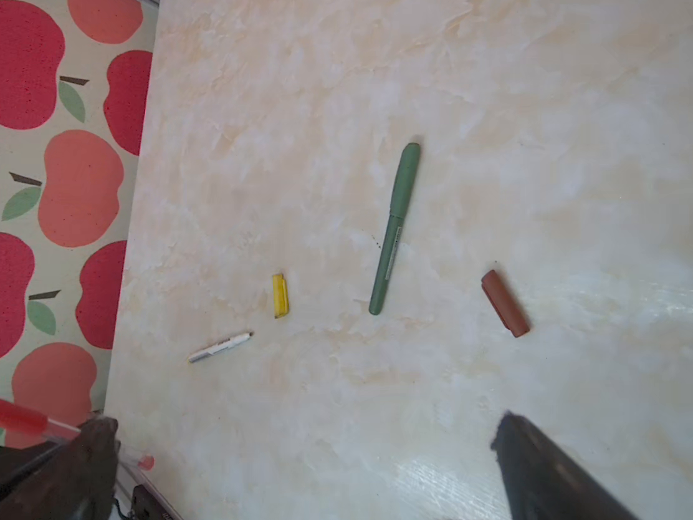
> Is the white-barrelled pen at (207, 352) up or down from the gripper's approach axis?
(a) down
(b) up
a
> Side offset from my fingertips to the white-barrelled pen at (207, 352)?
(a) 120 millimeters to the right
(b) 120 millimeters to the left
b
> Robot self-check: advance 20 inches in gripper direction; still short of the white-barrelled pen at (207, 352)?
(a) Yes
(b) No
b
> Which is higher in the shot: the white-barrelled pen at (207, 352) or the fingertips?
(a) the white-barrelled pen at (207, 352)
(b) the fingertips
a
